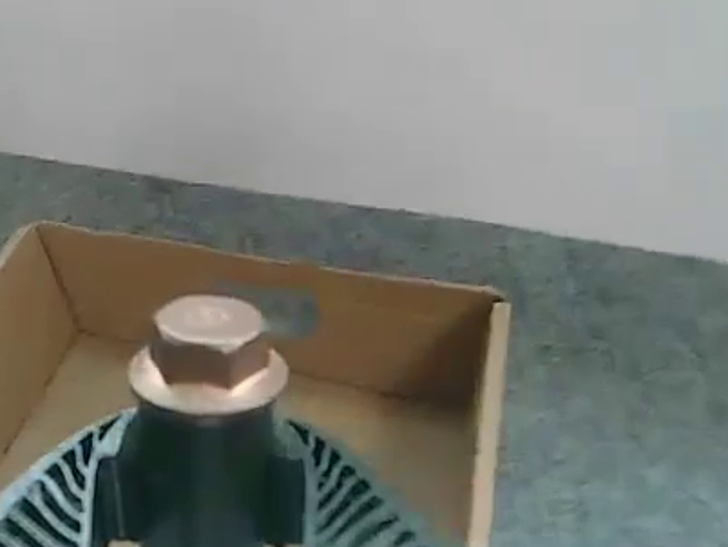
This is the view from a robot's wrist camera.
The straight-line distance between the sleeved copper bolt seen at (x=203, y=462) and the point at (x=721, y=234) is 32.3 centimeters.
The actual distance between the point at (x=640, y=439) and the point at (x=229, y=451) is close to 25.5 centimeters.
The point at (x=640, y=439) lies at roughly 32.8 centimeters from the camera.
As the crow flies, the point at (x=542, y=147) to the point at (x=723, y=125) is 6.8 centimeters.
The depth of the point at (x=721, y=234) is 37.5 centimeters.
The depth of the sleeved copper bolt seen at (x=203, y=462) is 10.6 centimeters.
